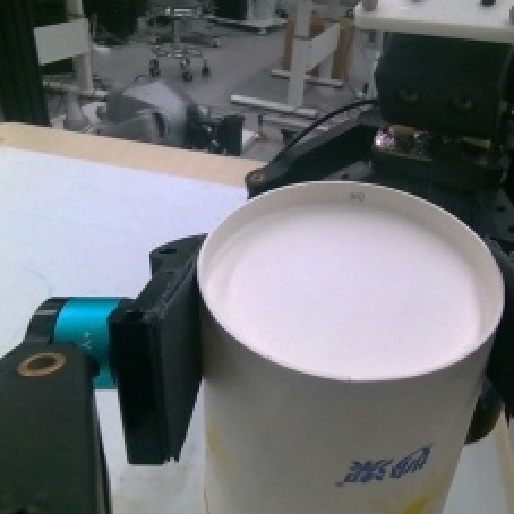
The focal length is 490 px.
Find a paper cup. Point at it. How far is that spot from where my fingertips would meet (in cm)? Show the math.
Where the fingertips would meet: at (342, 294), depth ≈ 11.2 cm
Paper cup: at (352, 284), depth ≈ 9.3 cm
Ahead = object depth - fingertip depth = 9.3 - 11.2 = -1.9 cm
Right of the fingertips ≈ 0.0 cm
Down from the fingertips ≈ -0.3 cm
Straight-line distance = √(ahead² + right² + down²) = √((-1.9)² + 0.0² + (-0.3)²) = 1.9 cm
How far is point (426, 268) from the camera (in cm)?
9.6
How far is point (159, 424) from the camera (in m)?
0.079
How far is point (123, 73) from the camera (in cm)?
303.8
